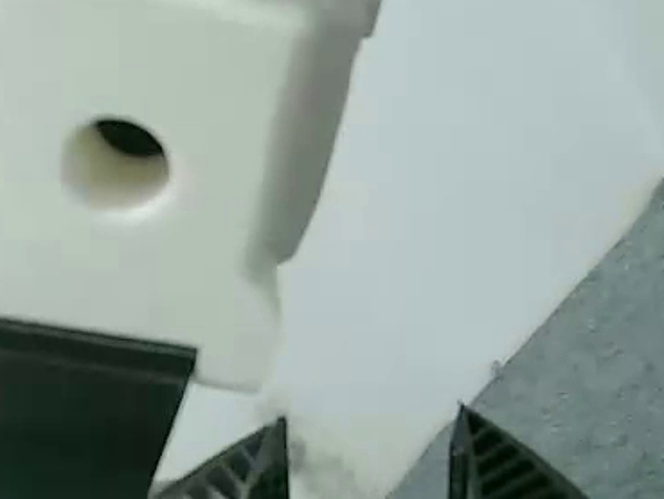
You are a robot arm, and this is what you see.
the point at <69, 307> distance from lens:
8.8 cm.
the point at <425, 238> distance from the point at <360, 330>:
8.9 cm.
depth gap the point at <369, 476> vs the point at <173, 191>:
47.2 cm.
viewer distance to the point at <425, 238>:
60.2 cm.
